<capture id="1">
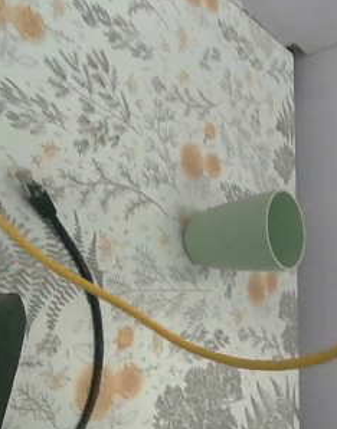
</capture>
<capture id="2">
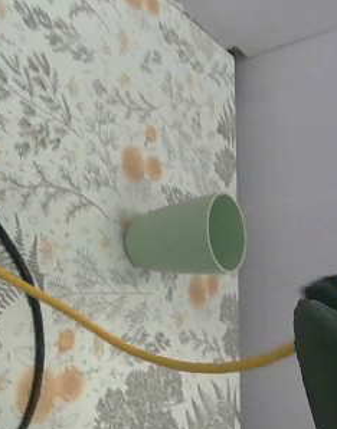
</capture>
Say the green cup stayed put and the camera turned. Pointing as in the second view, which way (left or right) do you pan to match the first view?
Left
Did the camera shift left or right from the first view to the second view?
Right
